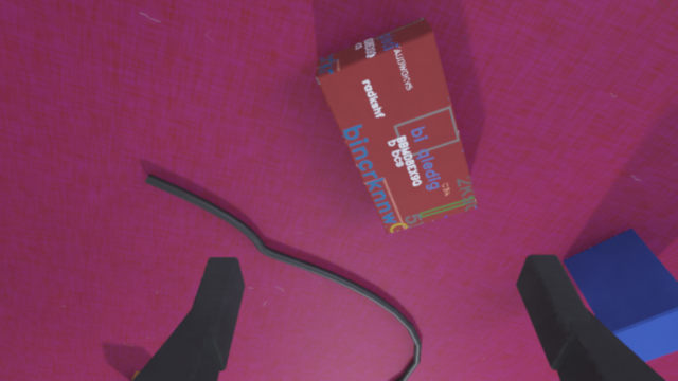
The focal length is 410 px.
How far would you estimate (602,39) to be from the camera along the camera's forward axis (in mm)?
186

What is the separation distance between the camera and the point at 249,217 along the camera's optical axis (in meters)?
0.249

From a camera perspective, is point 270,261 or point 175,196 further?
point 270,261

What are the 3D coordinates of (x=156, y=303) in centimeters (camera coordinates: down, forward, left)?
(8.2, 29.9, 13.3)

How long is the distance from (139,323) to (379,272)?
7.44 inches

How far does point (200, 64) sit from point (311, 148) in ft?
0.224

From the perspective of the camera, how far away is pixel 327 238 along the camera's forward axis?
0.260 m

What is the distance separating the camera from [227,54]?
0.621 feet

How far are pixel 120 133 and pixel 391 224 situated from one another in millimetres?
151

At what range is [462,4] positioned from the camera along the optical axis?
0.579 feet

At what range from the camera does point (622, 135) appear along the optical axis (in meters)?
0.216

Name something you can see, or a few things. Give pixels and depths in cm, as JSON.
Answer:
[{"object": "box", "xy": [399, 125], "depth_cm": 18.7}, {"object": "block", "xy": [629, 293], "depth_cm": 23.2}]

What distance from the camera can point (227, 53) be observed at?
0.189 metres

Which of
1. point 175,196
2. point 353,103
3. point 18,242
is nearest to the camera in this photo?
point 353,103

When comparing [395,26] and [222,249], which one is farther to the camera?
[222,249]

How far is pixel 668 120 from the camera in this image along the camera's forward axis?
0.210m

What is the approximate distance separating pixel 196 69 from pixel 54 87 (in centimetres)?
7.1

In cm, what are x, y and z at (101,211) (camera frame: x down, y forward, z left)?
(1.2, 24.6, 14.3)
